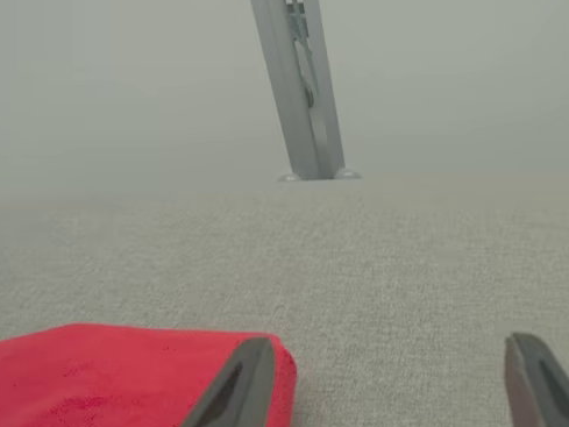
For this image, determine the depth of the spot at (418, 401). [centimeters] 22.9
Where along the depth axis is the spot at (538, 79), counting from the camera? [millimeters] 633
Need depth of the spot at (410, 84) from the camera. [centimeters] 68.9
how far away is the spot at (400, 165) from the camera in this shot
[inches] 29.3
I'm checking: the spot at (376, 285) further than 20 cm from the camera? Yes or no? yes
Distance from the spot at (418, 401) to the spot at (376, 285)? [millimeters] 90
